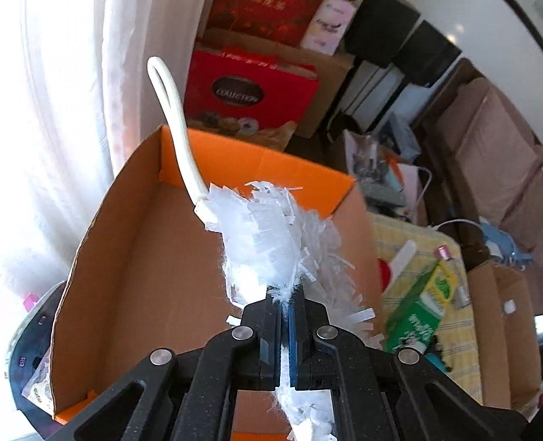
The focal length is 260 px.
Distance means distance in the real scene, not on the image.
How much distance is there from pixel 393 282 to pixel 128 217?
342 millimetres

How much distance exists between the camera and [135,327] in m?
0.223

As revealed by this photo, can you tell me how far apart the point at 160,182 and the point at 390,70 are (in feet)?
3.146

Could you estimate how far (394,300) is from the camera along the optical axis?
1.110 feet

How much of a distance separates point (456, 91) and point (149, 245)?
3.938 ft

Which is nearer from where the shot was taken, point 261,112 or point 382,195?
point 261,112

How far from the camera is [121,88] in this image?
0.646 ft

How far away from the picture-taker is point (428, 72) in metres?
0.661

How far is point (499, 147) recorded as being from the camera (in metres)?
0.728

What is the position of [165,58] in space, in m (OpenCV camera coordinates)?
(-0.162, -0.241, 0.314)

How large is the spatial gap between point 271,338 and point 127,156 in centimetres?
28.3

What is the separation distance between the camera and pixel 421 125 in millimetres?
931

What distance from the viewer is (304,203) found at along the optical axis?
0.328 m

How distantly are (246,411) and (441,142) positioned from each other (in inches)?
41.12

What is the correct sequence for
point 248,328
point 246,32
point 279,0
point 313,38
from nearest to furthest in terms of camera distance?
point 248,328 → point 279,0 → point 246,32 → point 313,38

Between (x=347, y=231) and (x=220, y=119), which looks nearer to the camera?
(x=347, y=231)

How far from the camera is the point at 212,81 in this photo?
1.599ft

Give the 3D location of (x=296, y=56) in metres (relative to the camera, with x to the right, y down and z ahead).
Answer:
(0.055, -0.380, 0.520)

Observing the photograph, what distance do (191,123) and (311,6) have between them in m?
0.395

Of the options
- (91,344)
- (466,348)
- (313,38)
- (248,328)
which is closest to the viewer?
(248,328)

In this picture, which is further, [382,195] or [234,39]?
[382,195]

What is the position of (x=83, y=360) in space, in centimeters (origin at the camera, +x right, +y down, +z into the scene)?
(-16.4, 12.1, 15.8)

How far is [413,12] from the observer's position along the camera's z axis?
0.438 metres
